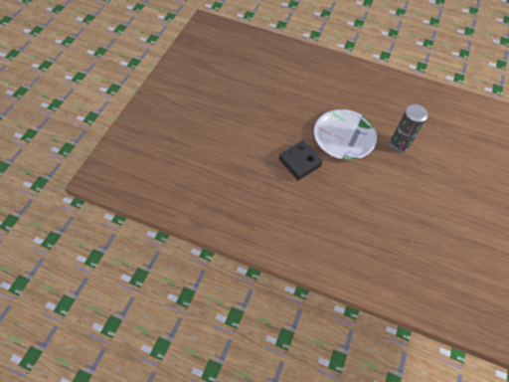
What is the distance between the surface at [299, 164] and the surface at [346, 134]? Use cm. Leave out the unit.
18
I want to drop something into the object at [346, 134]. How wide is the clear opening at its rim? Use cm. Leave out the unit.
16
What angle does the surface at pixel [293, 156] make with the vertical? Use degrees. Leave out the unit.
88
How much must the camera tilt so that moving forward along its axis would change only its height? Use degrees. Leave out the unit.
30
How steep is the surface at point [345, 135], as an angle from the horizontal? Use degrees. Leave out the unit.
0
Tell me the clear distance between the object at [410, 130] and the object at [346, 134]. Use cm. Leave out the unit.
4
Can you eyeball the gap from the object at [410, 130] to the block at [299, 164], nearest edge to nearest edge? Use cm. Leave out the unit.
20
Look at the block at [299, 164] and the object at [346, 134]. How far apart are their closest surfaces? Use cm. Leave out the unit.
3
